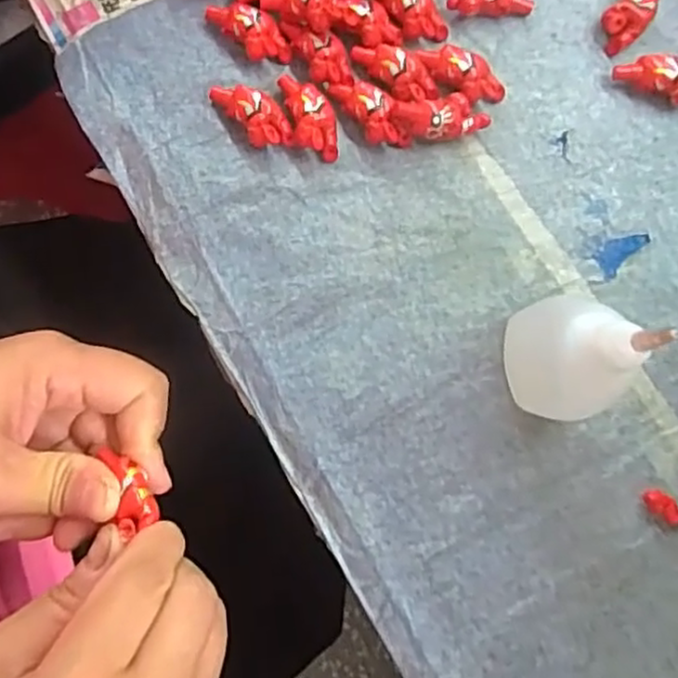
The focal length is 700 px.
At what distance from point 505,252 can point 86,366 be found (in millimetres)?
180

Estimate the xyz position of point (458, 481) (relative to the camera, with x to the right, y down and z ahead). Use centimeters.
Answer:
(4.7, 5.4, 29.4)

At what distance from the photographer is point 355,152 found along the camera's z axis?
305 millimetres

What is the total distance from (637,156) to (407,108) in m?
0.11

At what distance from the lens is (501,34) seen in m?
0.31

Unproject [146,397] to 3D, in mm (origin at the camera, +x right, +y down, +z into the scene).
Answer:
(-76, 20, 272)

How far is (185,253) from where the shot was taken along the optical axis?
0.978 feet

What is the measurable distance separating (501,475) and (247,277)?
0.13 meters

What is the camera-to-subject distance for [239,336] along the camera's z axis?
0.971 feet

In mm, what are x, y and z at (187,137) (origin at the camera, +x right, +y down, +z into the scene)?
(-68, -92, 298)

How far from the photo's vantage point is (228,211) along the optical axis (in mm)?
297

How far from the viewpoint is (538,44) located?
315mm

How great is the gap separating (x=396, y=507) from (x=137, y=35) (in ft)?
0.78

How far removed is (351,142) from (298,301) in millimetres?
76

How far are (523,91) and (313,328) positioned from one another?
5.72 inches

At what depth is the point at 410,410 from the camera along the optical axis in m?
0.29

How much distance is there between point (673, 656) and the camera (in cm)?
29.5

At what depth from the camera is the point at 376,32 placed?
0.974 ft
